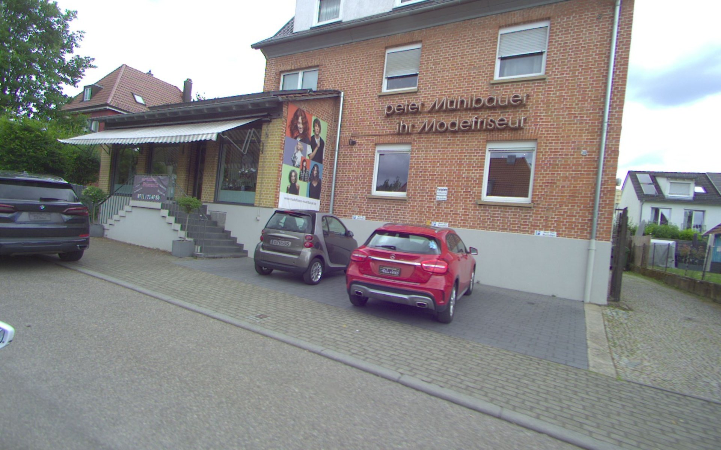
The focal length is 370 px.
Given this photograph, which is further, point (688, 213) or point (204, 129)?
point (688, 213)

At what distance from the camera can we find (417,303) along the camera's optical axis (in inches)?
218

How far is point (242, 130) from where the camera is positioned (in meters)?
11.9

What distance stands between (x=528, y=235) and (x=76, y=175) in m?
19.7

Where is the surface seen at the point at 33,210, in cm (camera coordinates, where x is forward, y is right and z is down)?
(623, -552, -40)

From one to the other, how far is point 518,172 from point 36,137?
18604 millimetres

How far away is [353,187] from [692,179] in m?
39.9

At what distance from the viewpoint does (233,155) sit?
519 inches

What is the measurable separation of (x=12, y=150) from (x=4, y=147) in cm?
50

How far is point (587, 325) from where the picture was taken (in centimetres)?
671

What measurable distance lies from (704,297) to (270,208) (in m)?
13.7

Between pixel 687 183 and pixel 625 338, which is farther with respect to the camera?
pixel 687 183

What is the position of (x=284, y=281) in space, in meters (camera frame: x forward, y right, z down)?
(8.24, -1.73, 0.99)

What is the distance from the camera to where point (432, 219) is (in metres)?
11.0

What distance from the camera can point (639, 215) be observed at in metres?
37.2

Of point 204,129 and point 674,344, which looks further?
point 204,129

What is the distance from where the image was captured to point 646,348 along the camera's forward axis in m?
5.84

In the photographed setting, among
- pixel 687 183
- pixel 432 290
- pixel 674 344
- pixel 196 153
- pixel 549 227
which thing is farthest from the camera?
pixel 687 183

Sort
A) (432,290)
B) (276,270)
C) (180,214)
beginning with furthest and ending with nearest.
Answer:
(180,214), (276,270), (432,290)

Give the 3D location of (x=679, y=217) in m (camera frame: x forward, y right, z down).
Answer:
(35.92, 30.80, -1.64)

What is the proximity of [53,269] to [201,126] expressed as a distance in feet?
20.3

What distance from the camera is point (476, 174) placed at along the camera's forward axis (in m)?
10.4

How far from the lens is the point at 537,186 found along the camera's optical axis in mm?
9649
